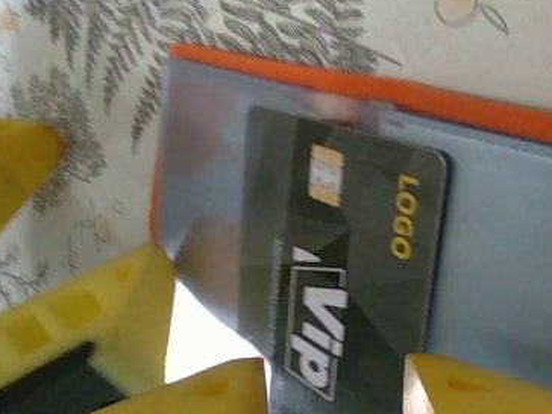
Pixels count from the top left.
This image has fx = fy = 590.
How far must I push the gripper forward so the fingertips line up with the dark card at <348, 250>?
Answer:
About 3.7 cm
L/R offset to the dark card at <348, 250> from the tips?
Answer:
0.3 cm to the right
